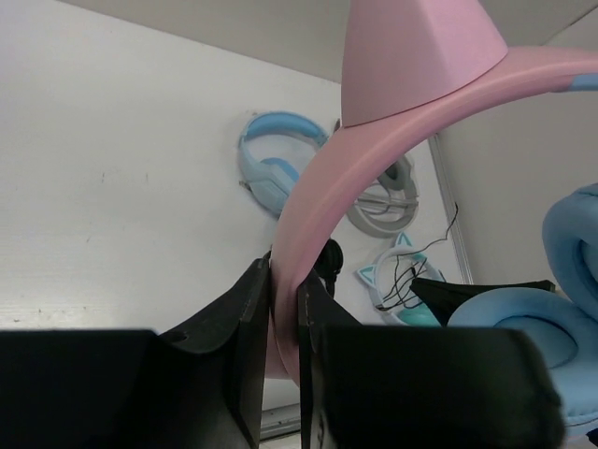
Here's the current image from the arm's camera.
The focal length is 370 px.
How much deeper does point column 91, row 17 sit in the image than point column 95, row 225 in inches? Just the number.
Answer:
3.8
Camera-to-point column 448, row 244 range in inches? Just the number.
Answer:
36.4
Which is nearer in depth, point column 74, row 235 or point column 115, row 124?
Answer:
point column 74, row 235
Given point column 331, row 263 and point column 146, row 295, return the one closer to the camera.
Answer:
point column 146, row 295
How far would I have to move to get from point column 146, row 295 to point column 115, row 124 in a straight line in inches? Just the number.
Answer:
11.2
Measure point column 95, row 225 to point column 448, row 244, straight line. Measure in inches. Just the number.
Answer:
30.8
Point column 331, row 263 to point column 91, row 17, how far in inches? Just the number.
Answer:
23.7
